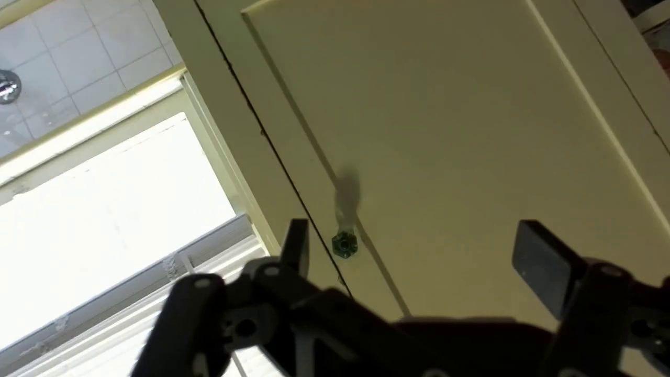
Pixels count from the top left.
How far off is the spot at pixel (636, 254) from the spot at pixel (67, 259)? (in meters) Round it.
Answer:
Around 1.00 meters, point to point.
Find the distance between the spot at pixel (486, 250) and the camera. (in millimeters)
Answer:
The depth is 448 millimeters.
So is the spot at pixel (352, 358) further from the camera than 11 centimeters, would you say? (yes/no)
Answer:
no
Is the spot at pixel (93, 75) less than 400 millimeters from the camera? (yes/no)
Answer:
no
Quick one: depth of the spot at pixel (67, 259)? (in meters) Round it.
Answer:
Its depth is about 0.82 meters.
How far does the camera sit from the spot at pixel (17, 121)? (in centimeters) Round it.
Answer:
Roughly 80 centimeters.
